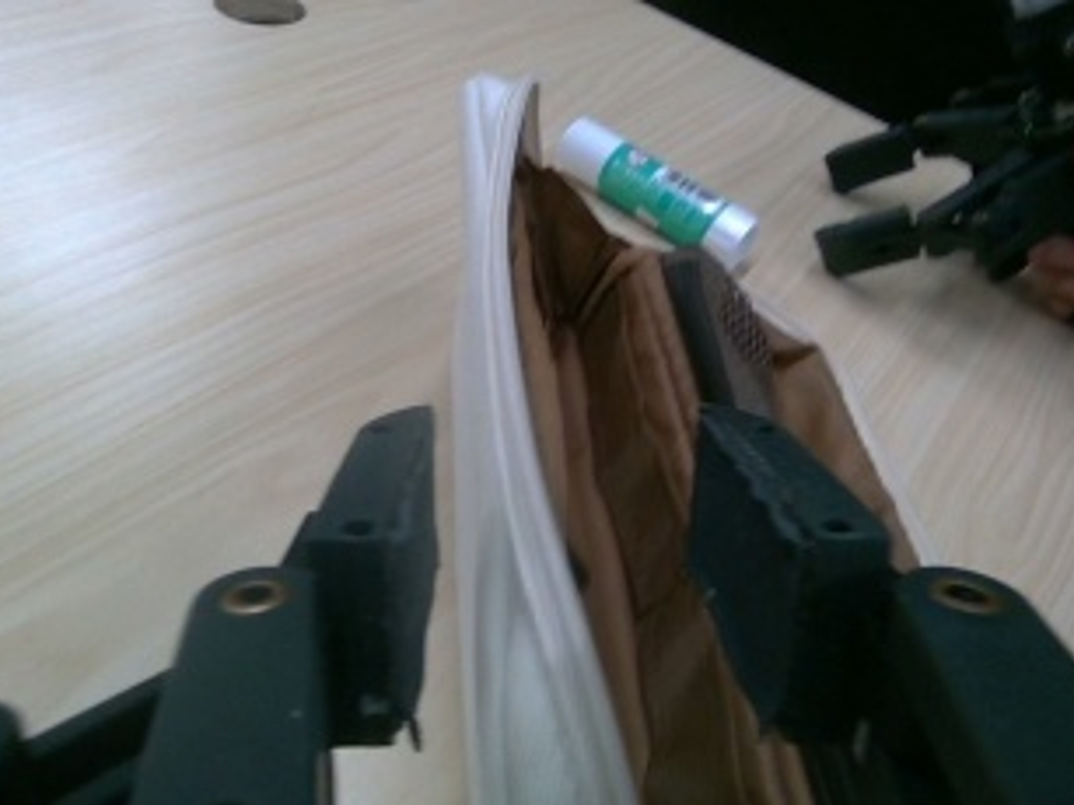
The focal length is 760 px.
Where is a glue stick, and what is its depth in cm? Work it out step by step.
Location: (659, 194)
Opposite edges: (563, 140), (750, 249)
Size in pixels = sqrt((750 - 563)**2 + (249 - 140)**2) = 216 px
Physical size ~ 9.8 cm
Depth = focal length * physical size / size in pixels = 760 * 9.8 / 216 = 34.5 cm
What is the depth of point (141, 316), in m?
0.259
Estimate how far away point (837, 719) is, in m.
0.076
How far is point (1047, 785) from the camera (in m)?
0.049
